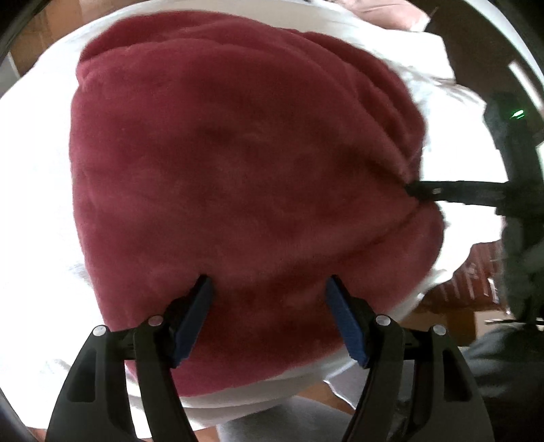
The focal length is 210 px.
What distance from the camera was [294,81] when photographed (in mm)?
102

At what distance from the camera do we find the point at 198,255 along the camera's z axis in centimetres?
10.9

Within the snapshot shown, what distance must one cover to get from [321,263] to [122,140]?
0.462 feet

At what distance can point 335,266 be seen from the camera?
0.13 metres

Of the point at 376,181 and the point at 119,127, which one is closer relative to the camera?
the point at 119,127

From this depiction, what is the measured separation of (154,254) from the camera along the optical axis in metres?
0.10

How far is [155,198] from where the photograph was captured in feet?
0.32

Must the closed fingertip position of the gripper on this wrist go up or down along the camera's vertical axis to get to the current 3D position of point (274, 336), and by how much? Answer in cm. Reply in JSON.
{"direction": "down", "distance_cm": 3.2}

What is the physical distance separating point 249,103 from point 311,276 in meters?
0.11

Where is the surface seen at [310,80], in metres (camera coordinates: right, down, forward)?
(0.024, -0.088, 0.103)

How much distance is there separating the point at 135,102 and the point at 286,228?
0.12m

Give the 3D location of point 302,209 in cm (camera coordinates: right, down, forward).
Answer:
(1.8, -1.0, 12.2)

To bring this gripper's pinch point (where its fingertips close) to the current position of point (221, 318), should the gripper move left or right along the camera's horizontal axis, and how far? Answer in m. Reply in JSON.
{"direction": "left", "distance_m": 0.028}

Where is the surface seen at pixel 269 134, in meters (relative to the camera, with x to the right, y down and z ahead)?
(-0.001, -0.052, 0.110)

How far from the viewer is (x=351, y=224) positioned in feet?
0.41

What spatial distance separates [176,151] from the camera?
98 mm

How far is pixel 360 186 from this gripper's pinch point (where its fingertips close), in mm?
88

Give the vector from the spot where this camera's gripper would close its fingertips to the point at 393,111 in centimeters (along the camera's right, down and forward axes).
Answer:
(10.3, -13.1, 0.4)

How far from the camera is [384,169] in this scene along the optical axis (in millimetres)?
136

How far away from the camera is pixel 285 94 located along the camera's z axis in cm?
10.5

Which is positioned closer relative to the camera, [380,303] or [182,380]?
[182,380]

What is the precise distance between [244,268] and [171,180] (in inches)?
2.46

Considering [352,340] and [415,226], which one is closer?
[352,340]

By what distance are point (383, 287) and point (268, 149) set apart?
0.12 metres

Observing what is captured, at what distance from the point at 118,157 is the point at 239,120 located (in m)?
0.07
